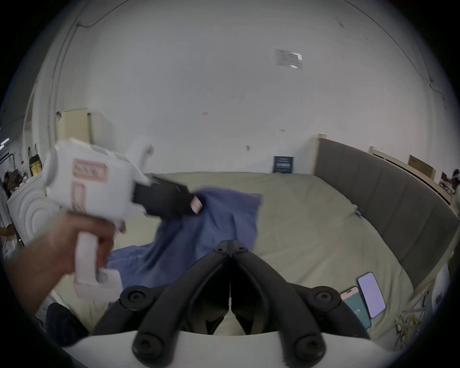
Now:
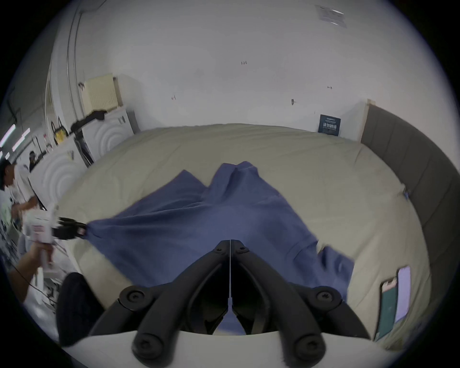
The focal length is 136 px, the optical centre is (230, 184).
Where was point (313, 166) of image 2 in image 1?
[263, 210]
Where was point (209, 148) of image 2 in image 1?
hidden
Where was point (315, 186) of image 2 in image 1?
[263, 230]
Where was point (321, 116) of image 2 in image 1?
[275, 157]
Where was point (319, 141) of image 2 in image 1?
[271, 184]
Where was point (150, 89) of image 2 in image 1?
[119, 133]
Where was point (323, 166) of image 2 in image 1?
[272, 208]
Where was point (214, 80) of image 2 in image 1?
[177, 130]
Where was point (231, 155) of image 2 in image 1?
hidden
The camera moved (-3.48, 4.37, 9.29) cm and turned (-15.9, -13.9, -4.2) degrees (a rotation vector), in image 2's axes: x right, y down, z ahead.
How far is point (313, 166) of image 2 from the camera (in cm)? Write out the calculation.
Match in image 1: (263, 210)
Lens distortion: too large to triangulate
Depth by eye ≈ 45.3 cm
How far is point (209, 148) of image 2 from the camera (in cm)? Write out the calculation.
Match in image 1: hidden, so can't triangulate
Depth by eye ≈ 62.2 cm
